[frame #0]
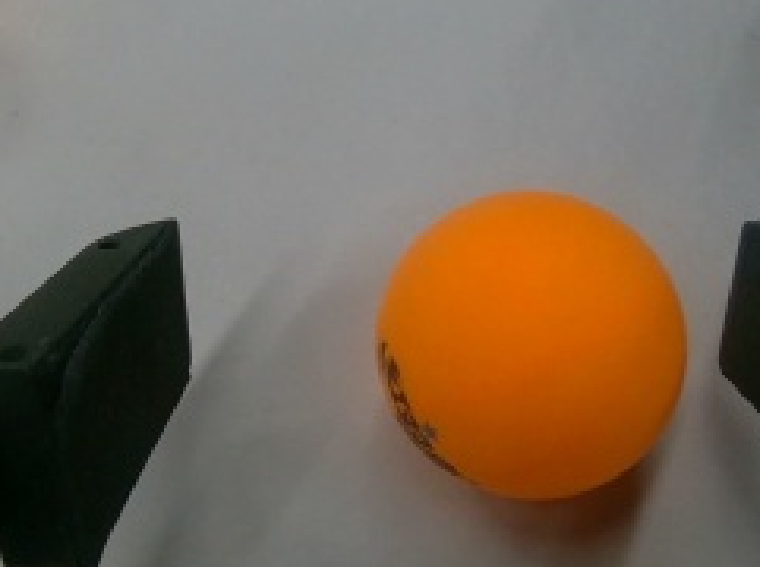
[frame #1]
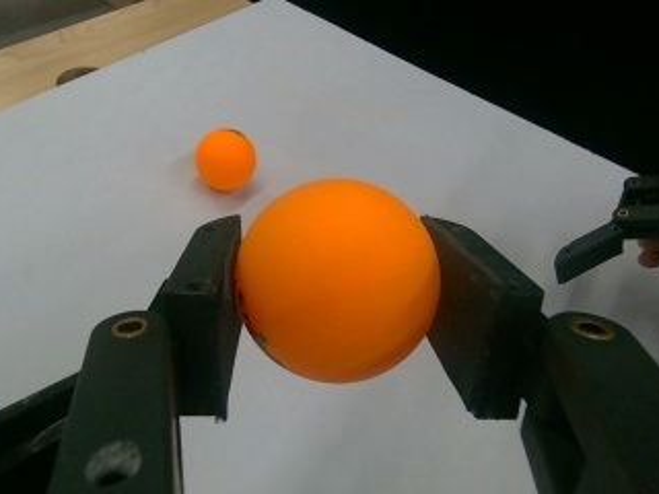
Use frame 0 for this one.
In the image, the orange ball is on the right.
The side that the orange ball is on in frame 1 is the left.
